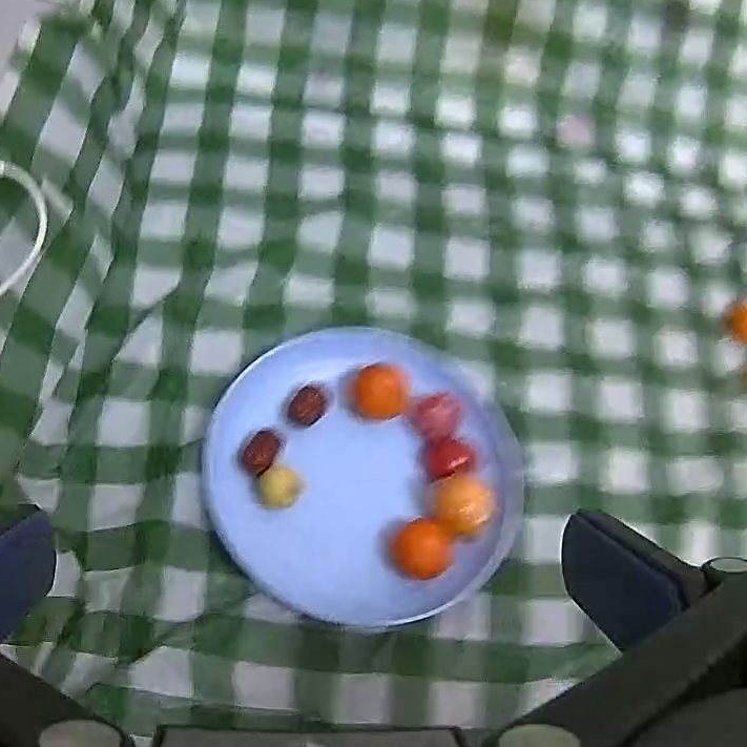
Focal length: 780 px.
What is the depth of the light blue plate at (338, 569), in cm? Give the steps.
Physical size: about 19.9 cm
Edges: (254, 361), (465, 596)
Size in pixels = sqrt((465 - 254)^2 + (596 - 361)^2) = 316 px
Depth = focal length * physical size / size in pixels = 780 * 19.9 / 316 = 49.1 cm
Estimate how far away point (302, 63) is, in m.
0.69
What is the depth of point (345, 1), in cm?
66.2
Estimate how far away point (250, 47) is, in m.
0.68
